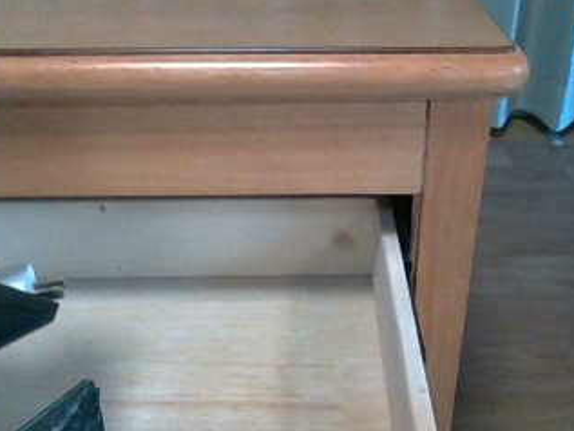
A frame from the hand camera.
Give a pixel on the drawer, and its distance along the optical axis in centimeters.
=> (x=404, y=339), 37.7 centimeters
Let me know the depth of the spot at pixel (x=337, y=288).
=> 52.0 centimeters
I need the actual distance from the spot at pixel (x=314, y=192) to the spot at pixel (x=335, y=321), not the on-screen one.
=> 10.0 centimeters
